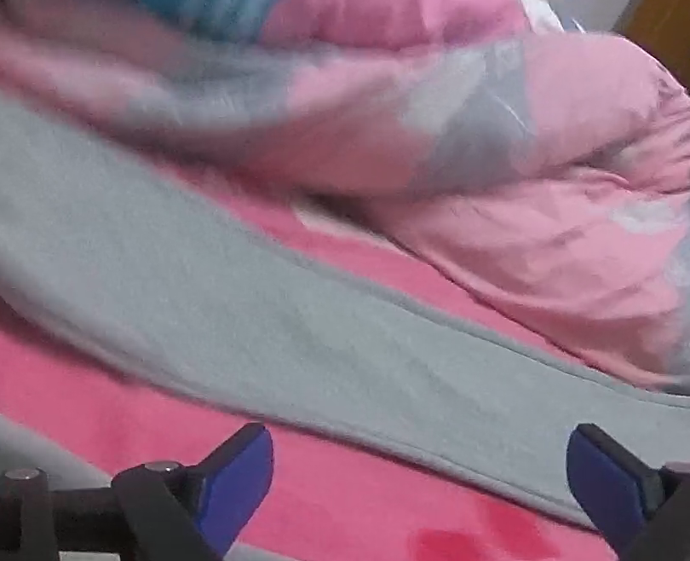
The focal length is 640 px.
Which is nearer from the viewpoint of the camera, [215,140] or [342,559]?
[342,559]

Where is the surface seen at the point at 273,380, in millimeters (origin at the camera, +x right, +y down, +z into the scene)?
(-38, 52, 330)

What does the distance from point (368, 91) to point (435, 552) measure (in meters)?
0.40

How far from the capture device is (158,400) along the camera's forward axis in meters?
0.28

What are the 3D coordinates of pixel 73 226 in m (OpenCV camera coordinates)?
(-0.161, -0.032, 0.352)

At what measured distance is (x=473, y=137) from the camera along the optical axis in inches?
24.11

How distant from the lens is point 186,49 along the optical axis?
52.1 cm

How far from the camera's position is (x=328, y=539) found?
255 millimetres

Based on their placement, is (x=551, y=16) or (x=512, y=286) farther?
(x=551, y=16)

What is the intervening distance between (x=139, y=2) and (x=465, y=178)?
0.36 meters

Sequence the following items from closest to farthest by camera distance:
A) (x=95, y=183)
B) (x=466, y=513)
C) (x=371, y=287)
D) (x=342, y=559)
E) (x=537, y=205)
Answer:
(x=342, y=559) → (x=466, y=513) → (x=95, y=183) → (x=371, y=287) → (x=537, y=205)

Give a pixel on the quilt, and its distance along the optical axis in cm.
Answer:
(584, 181), 72.2 cm

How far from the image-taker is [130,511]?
8.7 cm

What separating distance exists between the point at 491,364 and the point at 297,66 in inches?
11.99

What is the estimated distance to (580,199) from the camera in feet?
2.28

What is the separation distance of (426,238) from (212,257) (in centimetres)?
29.5

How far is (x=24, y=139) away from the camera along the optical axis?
1.329ft

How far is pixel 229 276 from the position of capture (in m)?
0.40
